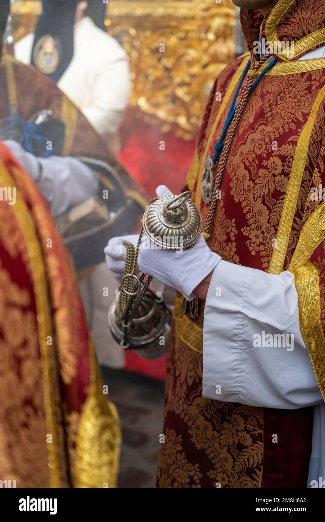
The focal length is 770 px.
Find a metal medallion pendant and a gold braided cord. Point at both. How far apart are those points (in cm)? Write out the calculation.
Metal medallion pendant: pixel (208, 180), depth ~ 141.0 cm
Gold braided cord: pixel (230, 141), depth ~ 137.2 cm
Difference across the image ~ 7.5 cm
Depth difference = 141.0 - 137.2 = 3.8 cm
Straight-line distance = sqrt(difference across the image**2 + depth difference**2) = sqrt(7.5**2 + 3.8**2) = 8.4 cm
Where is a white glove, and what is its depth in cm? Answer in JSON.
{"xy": [166, 260], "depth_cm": 121.8}
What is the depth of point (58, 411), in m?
1.10
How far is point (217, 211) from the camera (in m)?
1.38
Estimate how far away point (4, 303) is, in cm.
106.4
